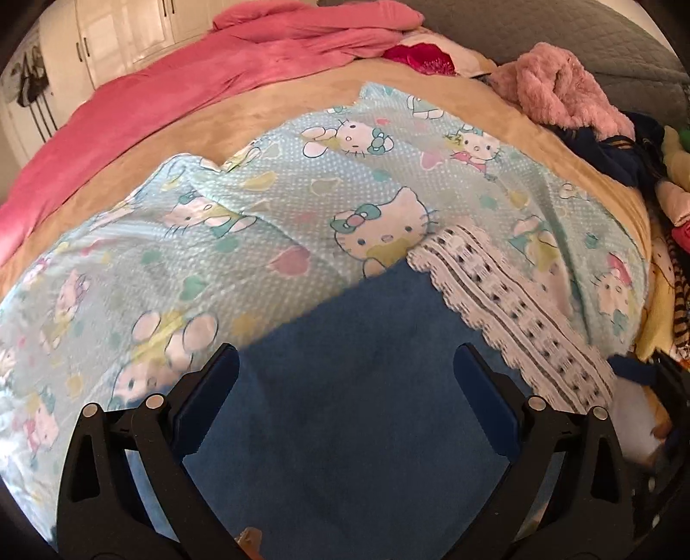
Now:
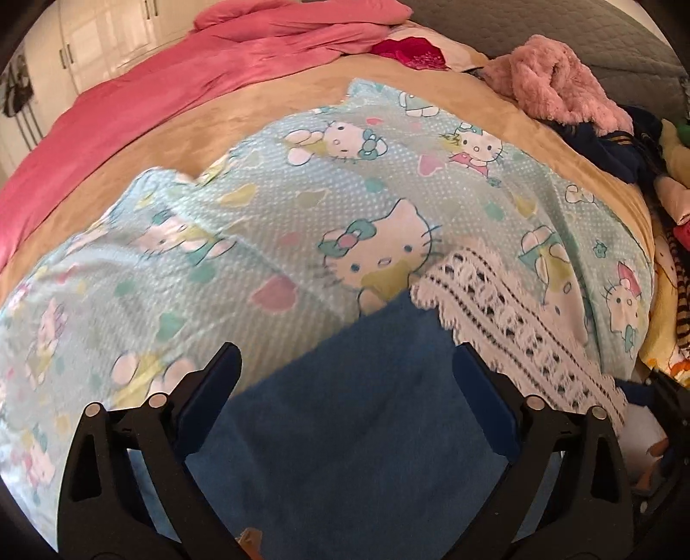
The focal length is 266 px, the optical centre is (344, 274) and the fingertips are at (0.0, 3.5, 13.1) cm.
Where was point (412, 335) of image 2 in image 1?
[407, 294]
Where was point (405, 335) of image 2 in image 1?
[401, 294]
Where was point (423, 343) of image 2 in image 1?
[417, 300]
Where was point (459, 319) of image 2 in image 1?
[449, 283]
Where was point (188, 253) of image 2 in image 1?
[212, 227]
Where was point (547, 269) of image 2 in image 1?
[535, 253]
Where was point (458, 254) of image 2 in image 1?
[449, 229]
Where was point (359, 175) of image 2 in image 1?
[367, 167]
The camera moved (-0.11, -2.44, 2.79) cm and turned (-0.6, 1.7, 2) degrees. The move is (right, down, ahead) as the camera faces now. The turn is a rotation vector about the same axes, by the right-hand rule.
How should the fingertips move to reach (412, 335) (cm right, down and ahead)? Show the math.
Same point in image 1: (407, 294)
Lens distortion: small
With the camera's turn undone = (407, 294) rotated by (0.6, -1.7, -2) degrees = (399, 289)
Shift in y = 289 - 335 = -46 px
Pixels from centre = 289 - 274 = 15 px
Depth = (focal length · move down - pixels from centre · move ahead) / shift = (266 · (-2.44) - 15 · 2.79) / (-46) = (-649.04 - 41.85) / (-46) = -690.89 / (-46) = 15.0 cm
Right of the camera ≈ 4.0 cm
Down from the camera ≈ 3.6 cm
From the fingertips = (right, down, depth) - fingertips = (4.0, 3.6, 15.0) - (0.0, 3.5, 13.1) = (4.0, 0.1, 1.9) cm
Between the fingers? no
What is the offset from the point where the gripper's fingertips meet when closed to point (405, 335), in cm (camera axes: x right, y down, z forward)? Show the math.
Same point in image 1: (401, 294)
Lens distortion: small
With the camera's turn undone = (401, 294) rotated by (0.6, -1.7, -2) degrees = (393, 289)
Shift in y = 289 - 335 = -46 px
Pixels from centre = 289 - 274 = 15 px
Depth = (focal length · move down - pixels from centre · move ahead) / shift = (266 · (-2.44) - 15 · 2.79) / (-46) = (-649.04 - 41.85) / (-46) = -690.89 / (-46) = 15.0 cm
Right of the camera ≈ 3.6 cm
Down from the camera ≈ 3.6 cm
From the fingertips = (right, down, depth) - fingertips = (3.6, 3.6, 15.0) - (0.0, 3.5, 13.1) = (3.6, 0.1, 1.9) cm
Between the fingers? no
